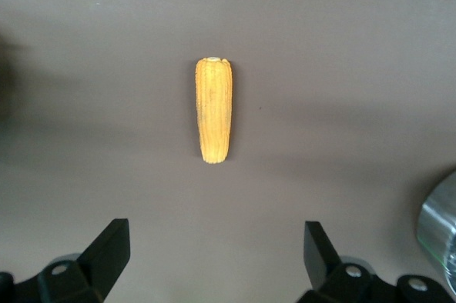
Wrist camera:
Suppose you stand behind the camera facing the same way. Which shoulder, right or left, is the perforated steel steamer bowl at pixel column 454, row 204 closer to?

right

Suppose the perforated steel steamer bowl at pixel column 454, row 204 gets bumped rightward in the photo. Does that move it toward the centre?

no

